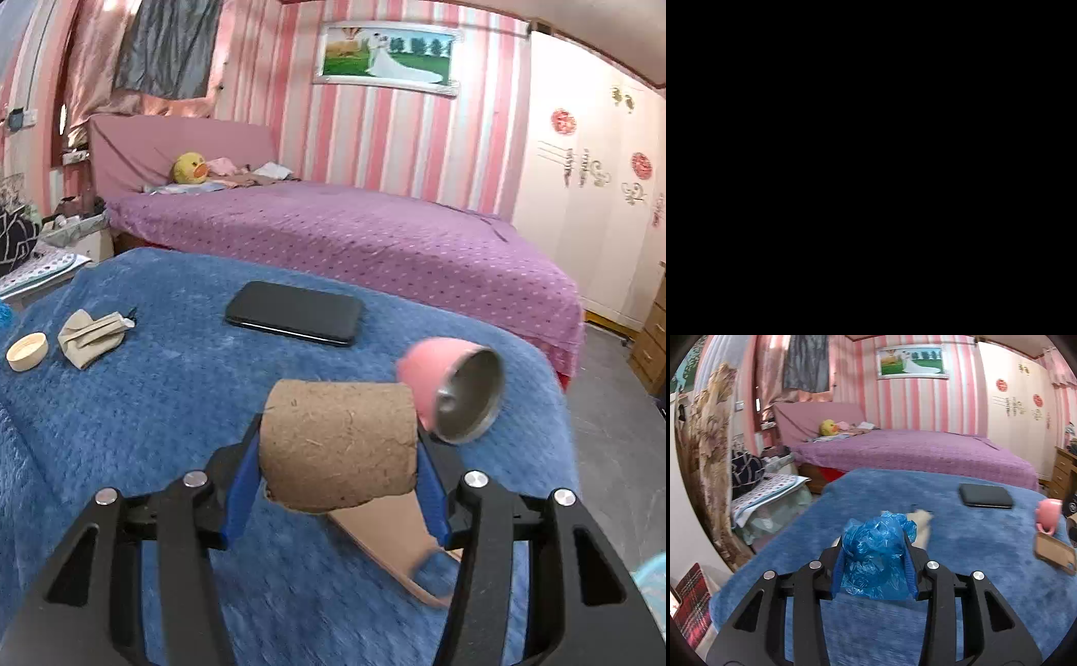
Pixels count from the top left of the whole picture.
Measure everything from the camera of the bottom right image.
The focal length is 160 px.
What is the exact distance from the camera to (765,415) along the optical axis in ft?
3.714

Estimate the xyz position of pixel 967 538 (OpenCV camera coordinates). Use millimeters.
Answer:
(162, 72, 230)

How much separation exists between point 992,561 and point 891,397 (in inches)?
119.60

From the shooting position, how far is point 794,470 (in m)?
1.313

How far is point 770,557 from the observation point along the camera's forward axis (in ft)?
0.674

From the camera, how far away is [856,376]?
2.478m

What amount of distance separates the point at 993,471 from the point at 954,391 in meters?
2.202

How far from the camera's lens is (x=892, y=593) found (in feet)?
0.312

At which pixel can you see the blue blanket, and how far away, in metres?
(962,539), 0.231 metres

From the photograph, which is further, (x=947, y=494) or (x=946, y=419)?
(x=946, y=419)

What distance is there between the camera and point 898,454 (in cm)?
98.2

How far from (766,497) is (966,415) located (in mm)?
3001

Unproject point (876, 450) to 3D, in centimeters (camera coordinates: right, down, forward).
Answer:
(2.0, -32.1, 105.5)

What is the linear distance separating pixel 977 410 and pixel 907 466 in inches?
91.77

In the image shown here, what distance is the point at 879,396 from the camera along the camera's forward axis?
256.4cm

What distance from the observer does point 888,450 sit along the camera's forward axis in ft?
3.375

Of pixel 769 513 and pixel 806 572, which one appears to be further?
pixel 769 513

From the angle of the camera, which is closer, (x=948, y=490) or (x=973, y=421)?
(x=948, y=490)

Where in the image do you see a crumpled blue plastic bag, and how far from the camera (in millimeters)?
[874, 551], 93 millimeters
